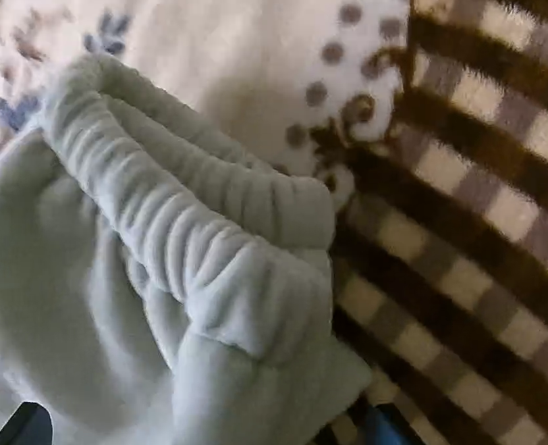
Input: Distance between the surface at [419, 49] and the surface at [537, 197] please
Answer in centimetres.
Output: I get 6.8 centimetres.
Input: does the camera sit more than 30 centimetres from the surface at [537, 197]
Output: No.
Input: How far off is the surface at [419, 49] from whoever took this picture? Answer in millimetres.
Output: 140 millimetres or so.
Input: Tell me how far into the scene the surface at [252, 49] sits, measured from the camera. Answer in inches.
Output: 7.0 inches, roughly.
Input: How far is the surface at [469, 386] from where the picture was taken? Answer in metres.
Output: It's roughly 0.134 metres from the lens.
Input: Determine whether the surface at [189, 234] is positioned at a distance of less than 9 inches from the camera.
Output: Yes.
